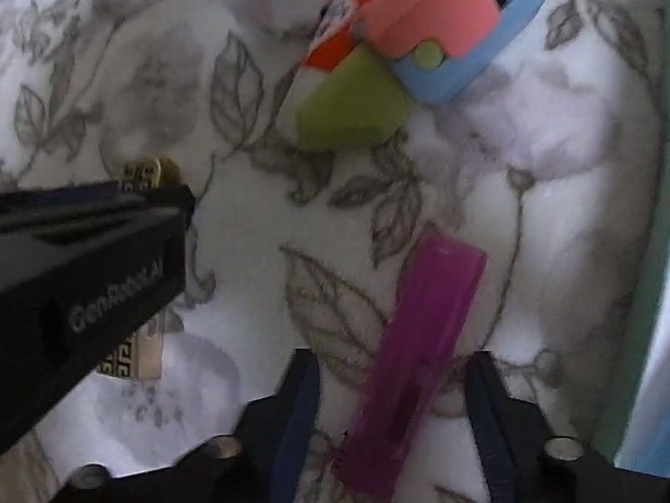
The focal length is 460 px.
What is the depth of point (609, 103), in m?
0.145
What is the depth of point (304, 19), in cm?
16.0
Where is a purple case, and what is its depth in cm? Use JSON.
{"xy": [438, 286], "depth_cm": 13.1}
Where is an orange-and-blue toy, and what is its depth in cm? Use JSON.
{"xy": [455, 10], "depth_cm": 13.1}
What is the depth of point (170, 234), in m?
0.083
